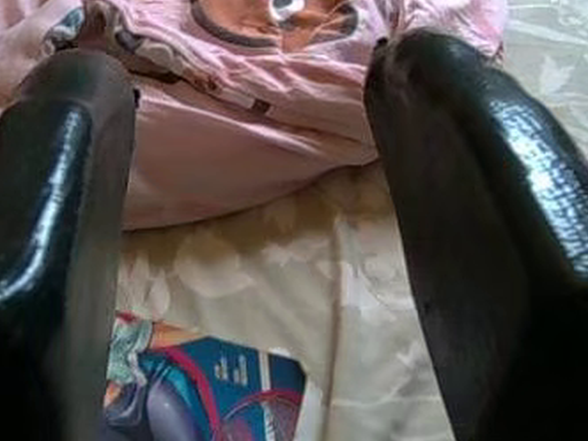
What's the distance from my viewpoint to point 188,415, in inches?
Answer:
13.2 in.
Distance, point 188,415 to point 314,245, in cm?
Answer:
12.2 cm.
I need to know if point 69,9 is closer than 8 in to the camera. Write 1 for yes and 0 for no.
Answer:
0
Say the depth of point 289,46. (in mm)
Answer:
478 mm.
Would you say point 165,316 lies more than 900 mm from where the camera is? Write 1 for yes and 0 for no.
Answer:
0
